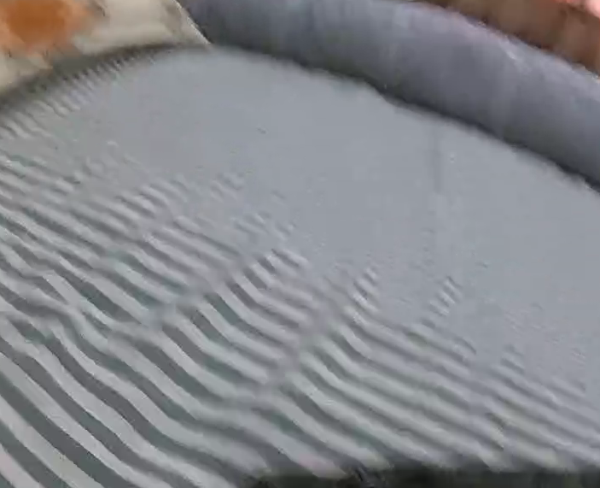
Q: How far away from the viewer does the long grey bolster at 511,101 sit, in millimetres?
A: 752 mm
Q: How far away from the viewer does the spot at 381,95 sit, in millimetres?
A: 792 mm
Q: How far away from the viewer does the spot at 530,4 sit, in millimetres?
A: 2728 mm
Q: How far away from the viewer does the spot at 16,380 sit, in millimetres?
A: 224 mm
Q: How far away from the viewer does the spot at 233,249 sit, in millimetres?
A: 349 mm
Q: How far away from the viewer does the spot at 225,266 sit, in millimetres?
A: 332 mm
